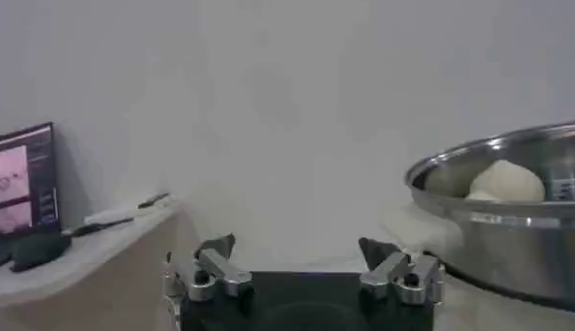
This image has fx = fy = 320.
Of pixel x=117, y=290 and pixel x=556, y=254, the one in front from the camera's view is pixel x=556, y=254.
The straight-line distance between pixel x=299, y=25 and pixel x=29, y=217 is 71.5 centimetres.
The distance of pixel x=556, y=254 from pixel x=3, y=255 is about 79.3 centimetres.
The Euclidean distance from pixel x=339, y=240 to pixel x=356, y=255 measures 4.6 centimetres.
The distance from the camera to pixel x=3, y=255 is 57.3 centimetres.
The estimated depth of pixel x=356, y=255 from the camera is 67.6 centimetres.
